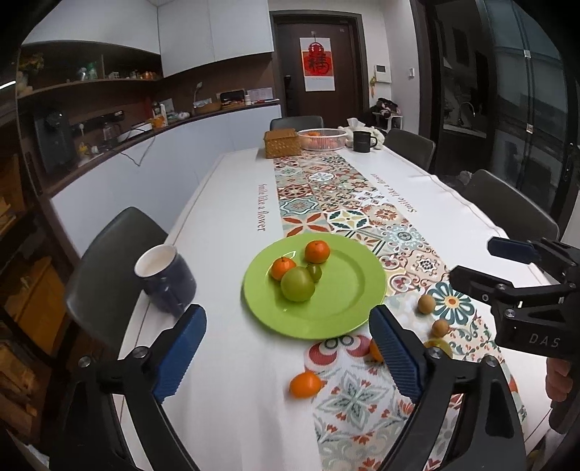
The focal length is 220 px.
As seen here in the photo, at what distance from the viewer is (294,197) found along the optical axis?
0.60 meters

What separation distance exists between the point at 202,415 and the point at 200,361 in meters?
0.08

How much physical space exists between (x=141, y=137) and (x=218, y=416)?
4.697ft

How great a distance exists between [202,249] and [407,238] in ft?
1.42

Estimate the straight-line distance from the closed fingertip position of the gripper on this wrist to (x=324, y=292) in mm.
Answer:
210

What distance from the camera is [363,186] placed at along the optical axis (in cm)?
62.6

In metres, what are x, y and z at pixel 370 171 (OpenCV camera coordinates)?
(0.297, -0.267, 0.726)

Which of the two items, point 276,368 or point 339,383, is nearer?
point 339,383

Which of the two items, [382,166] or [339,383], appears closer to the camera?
[339,383]

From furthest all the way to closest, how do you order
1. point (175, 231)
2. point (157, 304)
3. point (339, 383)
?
point (175, 231)
point (157, 304)
point (339, 383)

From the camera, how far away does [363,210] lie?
514 mm

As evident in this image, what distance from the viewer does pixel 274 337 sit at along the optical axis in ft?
0.93

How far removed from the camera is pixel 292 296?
299mm

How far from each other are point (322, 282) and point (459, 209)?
0.48 m

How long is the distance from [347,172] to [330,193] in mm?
184

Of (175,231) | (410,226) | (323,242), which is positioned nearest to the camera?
(323,242)

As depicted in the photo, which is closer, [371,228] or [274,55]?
[371,228]

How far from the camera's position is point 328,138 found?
0.93 meters

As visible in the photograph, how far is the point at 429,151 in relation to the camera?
727mm

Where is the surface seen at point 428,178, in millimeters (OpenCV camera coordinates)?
(512, -248, 665)

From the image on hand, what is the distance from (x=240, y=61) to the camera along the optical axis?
1.57 m

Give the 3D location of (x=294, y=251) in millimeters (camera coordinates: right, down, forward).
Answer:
(13, 9, 399)

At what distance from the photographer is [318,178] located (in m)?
0.70

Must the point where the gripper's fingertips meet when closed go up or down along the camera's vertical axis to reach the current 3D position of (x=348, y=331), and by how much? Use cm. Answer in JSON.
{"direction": "down", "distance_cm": 7.1}

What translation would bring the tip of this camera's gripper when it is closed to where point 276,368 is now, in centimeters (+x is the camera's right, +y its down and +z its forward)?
(-1.3, 11.6, 11.5)

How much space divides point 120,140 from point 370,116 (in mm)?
2300

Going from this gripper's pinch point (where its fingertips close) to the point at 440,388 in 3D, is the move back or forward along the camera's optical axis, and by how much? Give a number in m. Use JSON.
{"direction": "back", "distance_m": 0.081}
